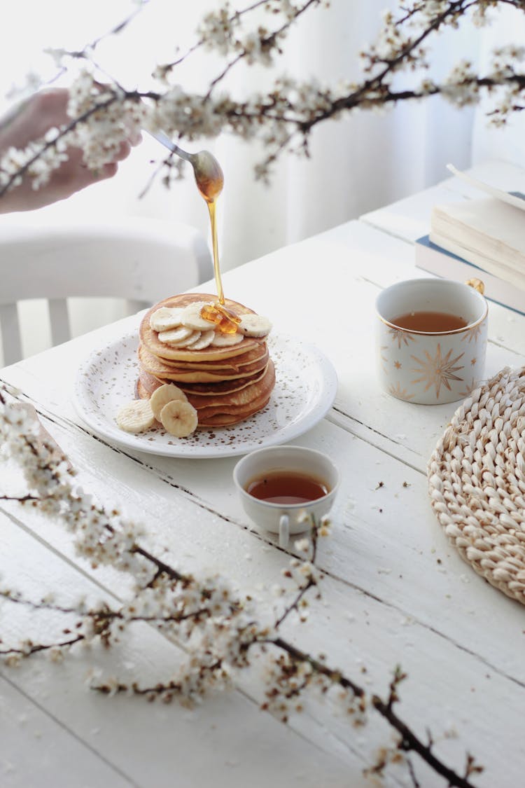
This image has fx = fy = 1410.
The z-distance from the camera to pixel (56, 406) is 116.5 cm.
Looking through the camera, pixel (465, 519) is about 100.9 cm away.
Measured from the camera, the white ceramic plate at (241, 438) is 110.5 cm away.
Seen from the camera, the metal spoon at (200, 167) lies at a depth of 108.0 cm.
